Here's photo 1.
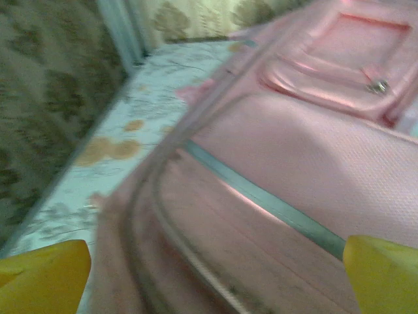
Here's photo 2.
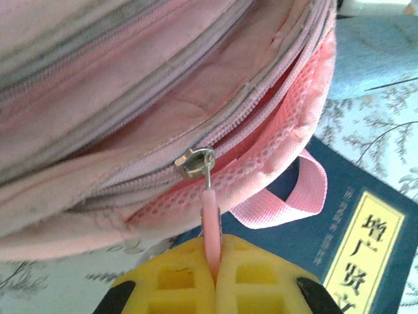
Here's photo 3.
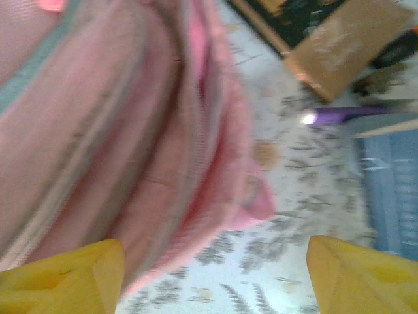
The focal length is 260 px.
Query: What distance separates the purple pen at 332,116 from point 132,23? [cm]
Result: roughly 19.5 cm
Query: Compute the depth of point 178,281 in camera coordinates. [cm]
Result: roughly 19.6 cm
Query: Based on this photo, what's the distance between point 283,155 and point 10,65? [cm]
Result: roughly 21.1 cm
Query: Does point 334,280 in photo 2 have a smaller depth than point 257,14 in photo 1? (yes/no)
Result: yes
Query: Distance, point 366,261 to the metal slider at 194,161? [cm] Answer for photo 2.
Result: roughly 13.4 cm
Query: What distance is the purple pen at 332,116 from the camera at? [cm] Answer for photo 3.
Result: roughly 24.8 cm
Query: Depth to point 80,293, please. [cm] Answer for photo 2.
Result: roughly 13.0 cm
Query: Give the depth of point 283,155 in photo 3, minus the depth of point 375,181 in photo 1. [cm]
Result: 9.3 cm
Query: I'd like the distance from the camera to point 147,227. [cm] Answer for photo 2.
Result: roughly 11.0 cm
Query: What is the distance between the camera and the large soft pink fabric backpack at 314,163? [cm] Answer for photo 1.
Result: roughly 16.1 cm
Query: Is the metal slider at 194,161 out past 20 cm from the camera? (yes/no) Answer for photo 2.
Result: no
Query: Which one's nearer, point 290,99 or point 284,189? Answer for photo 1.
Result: point 284,189
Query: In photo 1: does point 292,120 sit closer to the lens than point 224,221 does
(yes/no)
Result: no
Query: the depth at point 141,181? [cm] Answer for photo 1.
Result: roughly 19.5 cm
